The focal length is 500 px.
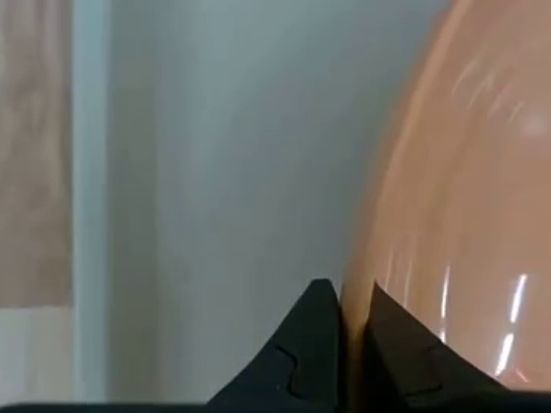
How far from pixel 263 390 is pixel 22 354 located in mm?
110

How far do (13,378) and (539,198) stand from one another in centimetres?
15.2

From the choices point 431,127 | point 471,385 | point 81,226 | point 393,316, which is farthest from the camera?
point 81,226

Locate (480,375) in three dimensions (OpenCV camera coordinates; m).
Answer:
(0.027, 0.022, 0.064)

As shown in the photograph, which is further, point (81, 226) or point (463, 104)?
point (81, 226)

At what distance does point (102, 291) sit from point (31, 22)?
0.257ft

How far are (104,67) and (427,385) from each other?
0.408 ft

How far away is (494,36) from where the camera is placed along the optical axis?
0.123 metres

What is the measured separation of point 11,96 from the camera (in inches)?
5.55

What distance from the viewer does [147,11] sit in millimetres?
147

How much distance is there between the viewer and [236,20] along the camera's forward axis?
0.151 meters

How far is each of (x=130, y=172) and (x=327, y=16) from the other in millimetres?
77

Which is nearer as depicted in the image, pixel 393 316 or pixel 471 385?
pixel 471 385

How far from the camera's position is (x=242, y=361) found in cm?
15.3

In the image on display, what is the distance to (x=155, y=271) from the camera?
0.486 ft

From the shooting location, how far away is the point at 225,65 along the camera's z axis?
151 mm

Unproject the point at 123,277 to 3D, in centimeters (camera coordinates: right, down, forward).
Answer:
(-4.4, 2.1, 14.6)

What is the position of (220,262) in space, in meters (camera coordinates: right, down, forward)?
(-0.016, 0.017, 0.151)

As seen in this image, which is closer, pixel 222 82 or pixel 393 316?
pixel 393 316

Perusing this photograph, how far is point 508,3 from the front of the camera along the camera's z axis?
0.403 feet

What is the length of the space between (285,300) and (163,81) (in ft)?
0.246

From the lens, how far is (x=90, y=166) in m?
0.145

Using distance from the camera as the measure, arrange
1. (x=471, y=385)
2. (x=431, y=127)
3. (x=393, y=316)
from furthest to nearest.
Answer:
(x=431, y=127) > (x=393, y=316) > (x=471, y=385)
